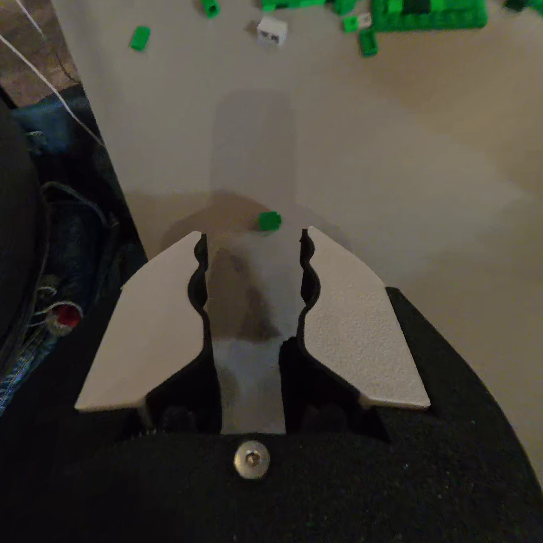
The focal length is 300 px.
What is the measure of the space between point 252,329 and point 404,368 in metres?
0.10

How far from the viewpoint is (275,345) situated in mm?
156

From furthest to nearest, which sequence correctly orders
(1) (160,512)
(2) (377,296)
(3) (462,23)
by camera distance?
(3) (462,23)
(2) (377,296)
(1) (160,512)

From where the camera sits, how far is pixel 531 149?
0.536 ft

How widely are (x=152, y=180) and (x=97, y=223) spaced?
0.15m

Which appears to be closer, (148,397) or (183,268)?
(148,397)

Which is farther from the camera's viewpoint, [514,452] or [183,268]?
[183,268]

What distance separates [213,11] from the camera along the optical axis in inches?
7.24

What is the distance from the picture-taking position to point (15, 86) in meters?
1.03

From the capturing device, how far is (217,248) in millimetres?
164

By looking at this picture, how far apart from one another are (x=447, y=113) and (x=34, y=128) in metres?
0.38

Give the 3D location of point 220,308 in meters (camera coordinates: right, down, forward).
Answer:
(-0.028, 0.019, 0.160)

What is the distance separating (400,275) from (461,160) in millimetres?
73

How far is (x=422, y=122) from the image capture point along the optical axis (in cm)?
16.9

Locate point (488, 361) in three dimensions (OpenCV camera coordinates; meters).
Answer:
(0.103, 0.042, 0.151)

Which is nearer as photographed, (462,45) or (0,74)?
(462,45)

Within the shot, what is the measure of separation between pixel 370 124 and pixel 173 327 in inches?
6.26

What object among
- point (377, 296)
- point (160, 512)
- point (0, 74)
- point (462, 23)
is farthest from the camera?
point (0, 74)

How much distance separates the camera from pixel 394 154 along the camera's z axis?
0.548 ft

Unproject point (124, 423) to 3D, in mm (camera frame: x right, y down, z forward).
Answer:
(-29, 30, 59)

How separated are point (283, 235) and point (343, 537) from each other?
0.13 metres

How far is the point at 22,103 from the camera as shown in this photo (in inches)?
40.06

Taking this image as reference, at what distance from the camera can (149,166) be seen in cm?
17.3
